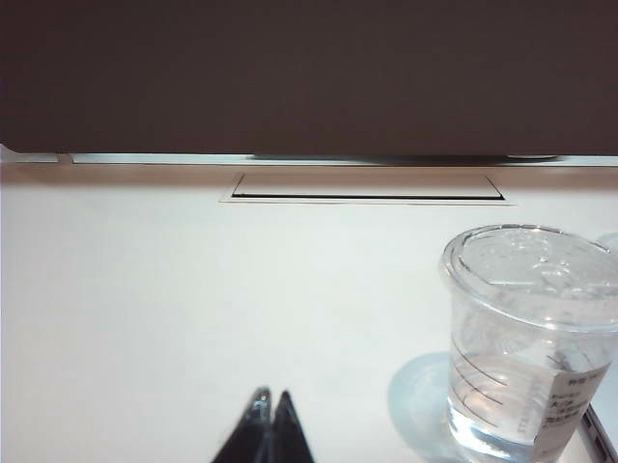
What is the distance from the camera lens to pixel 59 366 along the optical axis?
13.31 inches

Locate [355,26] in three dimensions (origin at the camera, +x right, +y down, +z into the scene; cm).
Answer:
(5.4, -28.8, 61.4)

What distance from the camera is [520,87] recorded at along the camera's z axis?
0.642 m

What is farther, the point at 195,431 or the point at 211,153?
the point at 211,153

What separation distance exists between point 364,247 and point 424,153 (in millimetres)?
286

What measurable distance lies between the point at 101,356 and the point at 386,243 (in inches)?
11.91

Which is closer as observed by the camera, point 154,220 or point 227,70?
point 154,220

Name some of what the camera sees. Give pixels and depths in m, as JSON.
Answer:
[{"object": "coffee cup", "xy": [527, 337], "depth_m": 0.190}]

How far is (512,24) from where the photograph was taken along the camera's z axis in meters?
0.600

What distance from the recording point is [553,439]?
0.728ft

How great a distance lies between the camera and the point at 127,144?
733 millimetres

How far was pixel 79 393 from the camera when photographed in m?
0.314

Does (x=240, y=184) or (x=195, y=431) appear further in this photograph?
(x=240, y=184)

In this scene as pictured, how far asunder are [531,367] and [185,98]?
0.633 metres

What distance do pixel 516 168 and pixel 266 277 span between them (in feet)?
1.570

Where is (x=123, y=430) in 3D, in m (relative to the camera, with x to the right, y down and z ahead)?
(-0.125, 0.128, 0.284)

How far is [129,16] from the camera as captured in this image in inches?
24.71

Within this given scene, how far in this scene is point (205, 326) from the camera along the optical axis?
1.230 feet
